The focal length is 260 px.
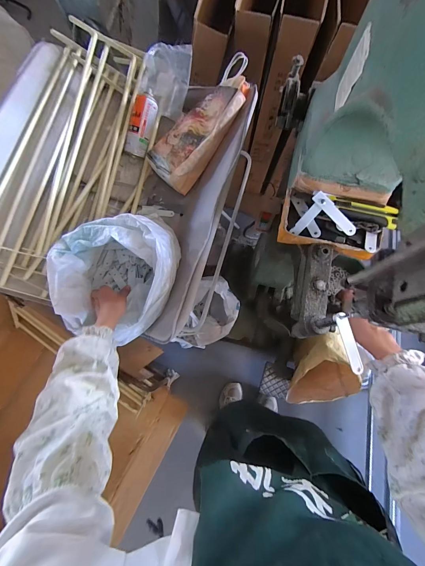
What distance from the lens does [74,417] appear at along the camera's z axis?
0.320m

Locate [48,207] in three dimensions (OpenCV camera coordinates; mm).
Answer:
(-447, -206, 712)

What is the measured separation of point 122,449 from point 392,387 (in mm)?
1118

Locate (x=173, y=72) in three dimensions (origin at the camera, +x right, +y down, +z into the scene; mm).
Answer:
(-117, -632, 786)

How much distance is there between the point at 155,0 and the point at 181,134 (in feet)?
4.965

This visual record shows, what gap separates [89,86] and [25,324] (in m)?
1.006

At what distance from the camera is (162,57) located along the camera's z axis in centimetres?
75.9

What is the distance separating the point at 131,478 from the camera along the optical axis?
1.090 m

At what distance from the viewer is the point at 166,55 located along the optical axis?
29.67 inches

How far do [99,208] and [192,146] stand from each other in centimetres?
30.5

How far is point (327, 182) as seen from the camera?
18.62 inches

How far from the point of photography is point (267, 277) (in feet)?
3.513

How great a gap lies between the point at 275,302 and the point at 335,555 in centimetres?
101.3

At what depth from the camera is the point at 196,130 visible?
27.42 inches

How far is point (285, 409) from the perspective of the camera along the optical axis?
4.209 feet

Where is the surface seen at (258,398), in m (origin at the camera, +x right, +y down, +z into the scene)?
(0.219, 0.551, 1.245)

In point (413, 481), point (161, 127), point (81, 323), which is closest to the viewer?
point (413, 481)

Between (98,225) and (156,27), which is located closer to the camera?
(98,225)

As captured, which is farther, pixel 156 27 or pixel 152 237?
pixel 156 27

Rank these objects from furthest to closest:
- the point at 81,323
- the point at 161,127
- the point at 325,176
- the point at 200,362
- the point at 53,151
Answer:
the point at 200,362 > the point at 161,127 > the point at 53,151 > the point at 81,323 > the point at 325,176

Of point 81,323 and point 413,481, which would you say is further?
point 81,323

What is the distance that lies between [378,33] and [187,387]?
4.351 ft

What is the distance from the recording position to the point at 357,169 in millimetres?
439
